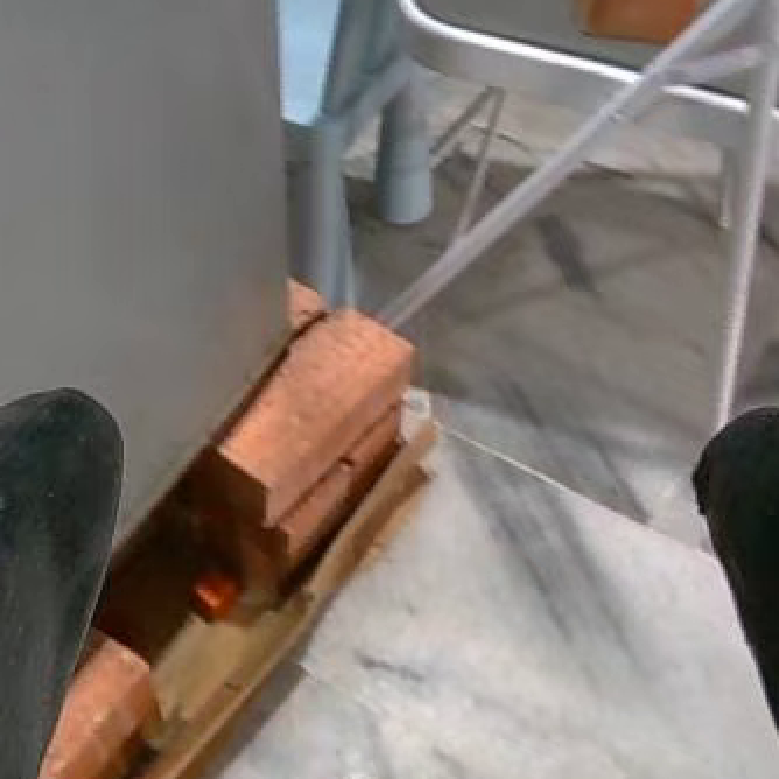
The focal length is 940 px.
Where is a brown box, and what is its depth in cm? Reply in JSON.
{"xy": [344, 369], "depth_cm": 82.8}
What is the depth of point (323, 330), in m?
0.85
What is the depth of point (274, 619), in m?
0.86
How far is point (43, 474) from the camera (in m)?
0.08
